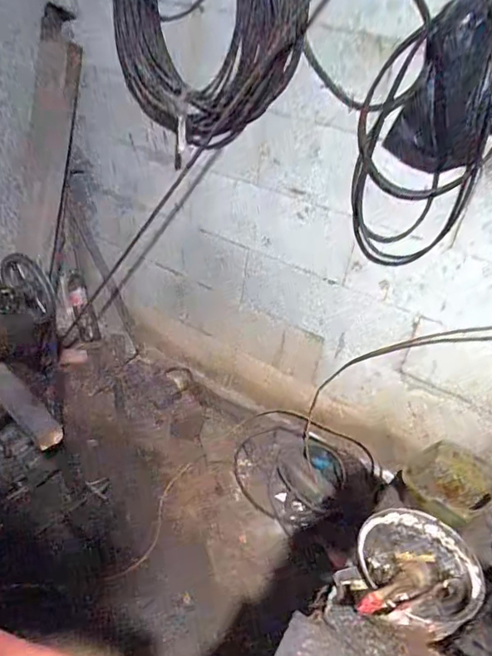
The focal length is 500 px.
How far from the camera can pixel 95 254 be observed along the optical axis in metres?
2.102

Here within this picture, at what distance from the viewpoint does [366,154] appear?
1307 millimetres

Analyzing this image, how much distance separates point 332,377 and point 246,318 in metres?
0.367

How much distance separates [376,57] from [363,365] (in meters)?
0.799

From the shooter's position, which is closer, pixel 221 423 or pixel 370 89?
pixel 370 89

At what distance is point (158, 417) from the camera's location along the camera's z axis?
188.8cm

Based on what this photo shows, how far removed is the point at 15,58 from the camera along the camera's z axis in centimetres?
147.6

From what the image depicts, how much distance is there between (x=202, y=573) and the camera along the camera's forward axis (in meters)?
1.396

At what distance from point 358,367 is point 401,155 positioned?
61.9cm

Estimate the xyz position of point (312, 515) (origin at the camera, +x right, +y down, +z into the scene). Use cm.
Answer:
(22.1, 61.9, 157.5)

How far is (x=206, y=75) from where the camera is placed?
5.696 ft

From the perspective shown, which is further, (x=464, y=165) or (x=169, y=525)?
(x=169, y=525)

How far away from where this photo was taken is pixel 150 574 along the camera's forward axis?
4.556 ft

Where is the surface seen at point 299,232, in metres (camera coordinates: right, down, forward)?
(0.156, -0.271, 1.549)

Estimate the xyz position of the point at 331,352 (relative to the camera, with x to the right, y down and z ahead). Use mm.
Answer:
(273, 87, 1631)

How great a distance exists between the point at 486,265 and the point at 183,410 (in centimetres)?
114.9

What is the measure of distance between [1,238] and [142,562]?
131.2 centimetres

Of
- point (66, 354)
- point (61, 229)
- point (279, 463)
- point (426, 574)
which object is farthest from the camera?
point (66, 354)

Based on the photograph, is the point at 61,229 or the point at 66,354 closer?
the point at 61,229

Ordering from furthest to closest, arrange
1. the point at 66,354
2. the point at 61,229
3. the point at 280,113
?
the point at 66,354, the point at 61,229, the point at 280,113

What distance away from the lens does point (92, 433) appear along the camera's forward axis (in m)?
1.868

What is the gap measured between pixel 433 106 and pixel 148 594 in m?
1.434

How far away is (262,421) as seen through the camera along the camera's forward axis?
1866mm
